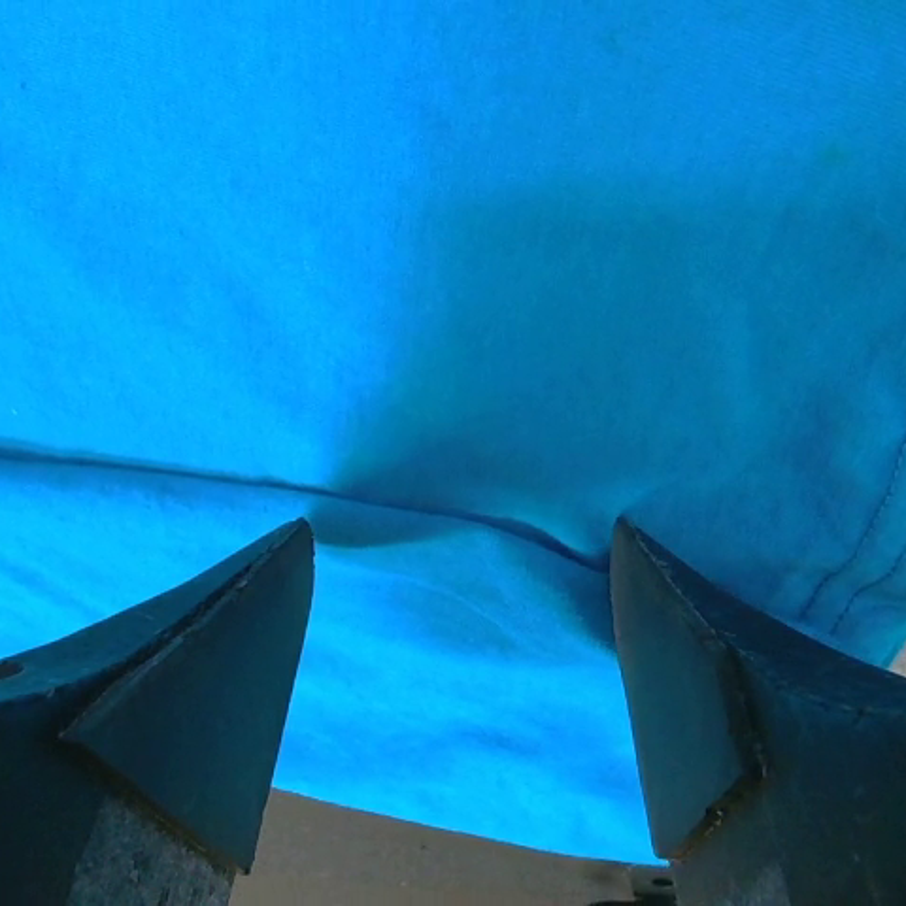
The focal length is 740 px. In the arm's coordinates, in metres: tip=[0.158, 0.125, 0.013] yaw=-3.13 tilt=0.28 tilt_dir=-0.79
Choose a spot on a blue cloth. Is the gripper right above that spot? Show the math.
Blue cloth: pixel (459, 284)
Going straight down, the gripper lands at: (460, 536)
Gap right in the picture ≈ 0.000 m
Gap up in the picture ≈ 0.053 m
Picture right, in the arm's axes = (cos(yaw), sin(yaw)) = (cos(-3.13), sin(-3.13)) = (-1.000, -0.012)
Picture up, in the arm's axes = (-sin(yaw), cos(yaw)) = (0.012, -1.000)
Move = gap right * picture right + gap up * picture up = 0.000 * (-1.000, -0.012) + 0.053 * (0.012, -1.000) = (0.001, -0.053) m
Target = tip + move = (0.158, 0.125) + (0.001, -0.053) = (0.159, 0.072) m
Length of the move = sqrt(0.001^2 + (-0.053)^2) = 0.053 m
Lined up (within 0.02 m)? 0.053 >= 0.02, so no
